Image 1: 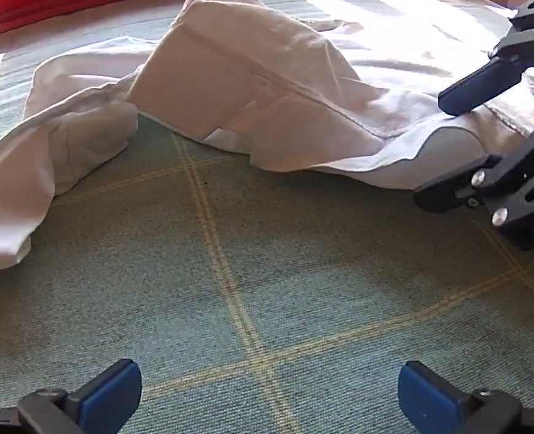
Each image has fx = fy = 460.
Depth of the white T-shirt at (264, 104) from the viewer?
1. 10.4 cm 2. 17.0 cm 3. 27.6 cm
3.
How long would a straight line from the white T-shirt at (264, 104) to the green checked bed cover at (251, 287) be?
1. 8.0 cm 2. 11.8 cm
2.
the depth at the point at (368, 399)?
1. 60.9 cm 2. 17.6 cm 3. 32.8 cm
2.
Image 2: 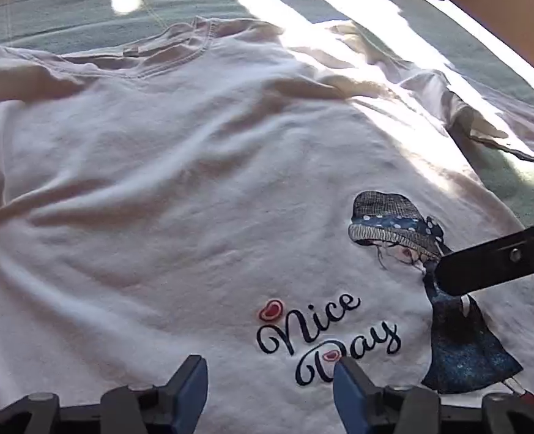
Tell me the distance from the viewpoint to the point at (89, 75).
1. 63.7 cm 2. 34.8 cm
2.
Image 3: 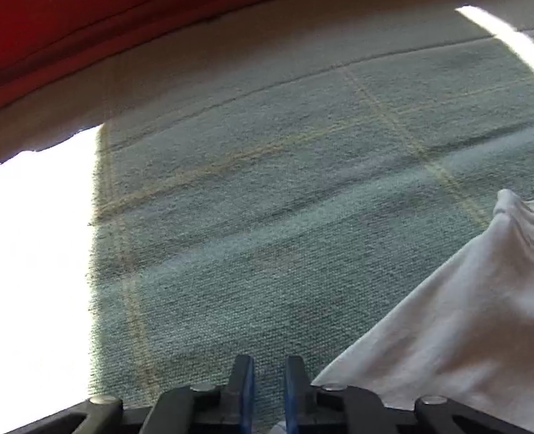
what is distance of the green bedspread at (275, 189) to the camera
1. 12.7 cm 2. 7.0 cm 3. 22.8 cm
3.
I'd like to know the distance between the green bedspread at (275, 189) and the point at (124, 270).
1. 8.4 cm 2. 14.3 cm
1.
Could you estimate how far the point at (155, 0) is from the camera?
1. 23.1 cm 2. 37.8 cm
2.
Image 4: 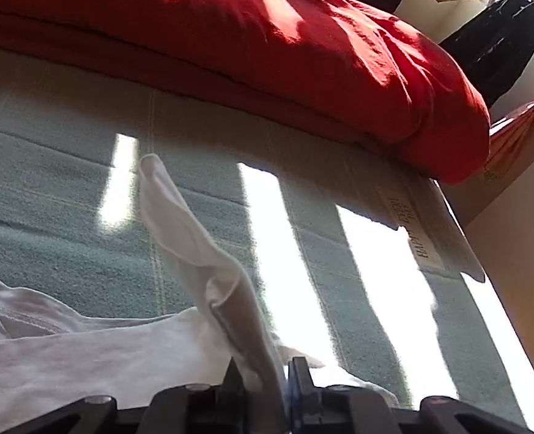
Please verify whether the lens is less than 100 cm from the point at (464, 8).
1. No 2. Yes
1.
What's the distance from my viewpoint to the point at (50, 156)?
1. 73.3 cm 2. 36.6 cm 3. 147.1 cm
2.
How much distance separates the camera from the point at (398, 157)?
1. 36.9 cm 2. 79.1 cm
2.
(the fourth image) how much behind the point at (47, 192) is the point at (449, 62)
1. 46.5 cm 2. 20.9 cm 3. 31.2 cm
1.
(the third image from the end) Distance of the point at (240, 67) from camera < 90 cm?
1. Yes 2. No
1.
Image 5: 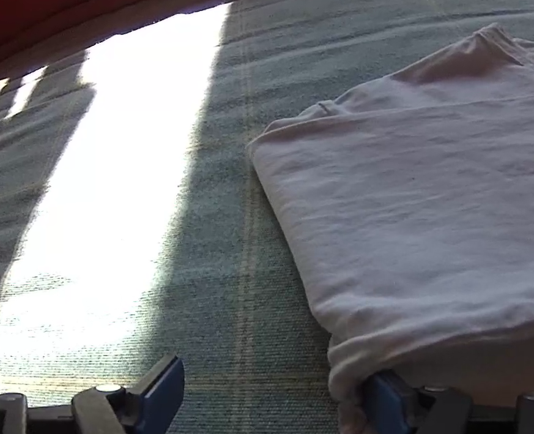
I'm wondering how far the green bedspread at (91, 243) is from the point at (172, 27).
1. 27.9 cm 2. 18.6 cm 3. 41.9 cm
1.
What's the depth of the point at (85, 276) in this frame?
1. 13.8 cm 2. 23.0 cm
2.
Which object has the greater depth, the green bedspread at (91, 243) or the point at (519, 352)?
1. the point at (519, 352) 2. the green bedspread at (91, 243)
2.
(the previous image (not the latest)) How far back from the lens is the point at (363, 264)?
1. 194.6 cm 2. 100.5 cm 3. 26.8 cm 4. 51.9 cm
4.
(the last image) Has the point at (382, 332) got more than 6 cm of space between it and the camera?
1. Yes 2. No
1.
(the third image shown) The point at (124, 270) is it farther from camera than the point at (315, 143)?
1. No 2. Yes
1.
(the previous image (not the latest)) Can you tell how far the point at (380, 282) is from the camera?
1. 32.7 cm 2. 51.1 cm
2.
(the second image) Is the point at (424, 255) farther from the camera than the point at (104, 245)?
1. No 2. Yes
2.
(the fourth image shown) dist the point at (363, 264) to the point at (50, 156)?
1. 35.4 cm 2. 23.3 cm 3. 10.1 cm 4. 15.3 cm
1.
